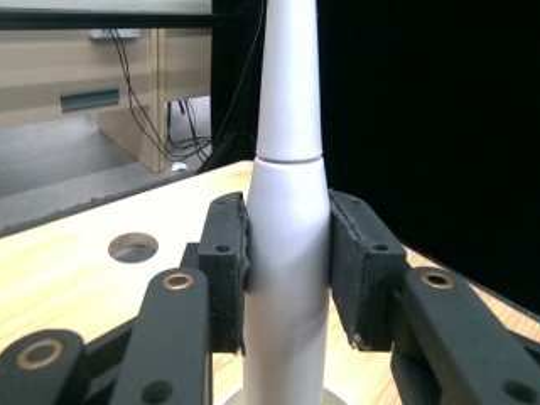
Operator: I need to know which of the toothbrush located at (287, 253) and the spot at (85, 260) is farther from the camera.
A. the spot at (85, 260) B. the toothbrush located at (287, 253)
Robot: A
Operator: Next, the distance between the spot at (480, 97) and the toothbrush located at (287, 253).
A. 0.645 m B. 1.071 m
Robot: A
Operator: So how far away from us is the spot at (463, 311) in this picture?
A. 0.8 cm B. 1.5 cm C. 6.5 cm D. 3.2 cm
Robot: C
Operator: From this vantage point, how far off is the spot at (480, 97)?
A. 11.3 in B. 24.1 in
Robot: B
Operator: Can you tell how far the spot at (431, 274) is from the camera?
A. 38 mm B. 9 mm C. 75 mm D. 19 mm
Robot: C
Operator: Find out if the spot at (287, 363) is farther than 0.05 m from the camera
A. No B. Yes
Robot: B
